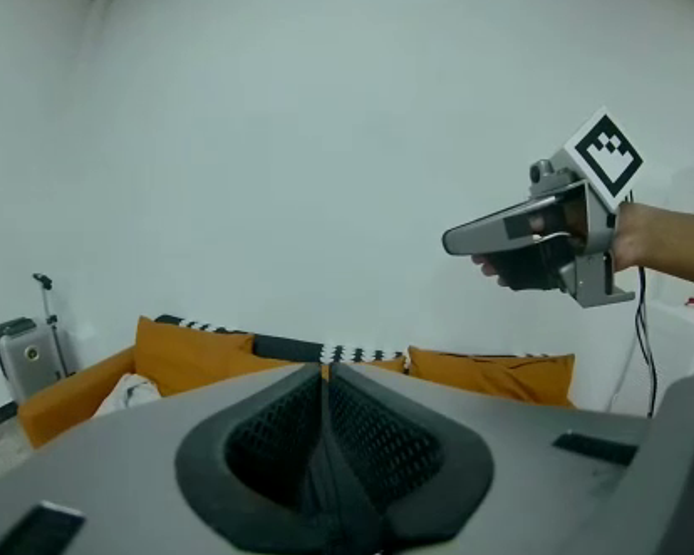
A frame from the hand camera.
Depth-wise, the point at (x=191, y=255) exceeds the point at (x=413, y=195) by 16 centimetres.
The camera is separated from the point at (x=173, y=183) by 95 centimetres.
The distance from the camera to the point at (x=230, y=259) comes out to 98 centimetres.
The distance between the lens and the point at (x=453, y=344) is 94 centimetres.
Between the point at (x=121, y=356) and the point at (x=460, y=232), the one lying at greater depth is the point at (x=121, y=356).
The distance separating the point at (x=191, y=255) and the point at (x=121, y=356) is roughly 56 centimetres.
Measured point to point, the point at (x=173, y=183) and the point at (x=453, y=344) are 136 centimetres apart.
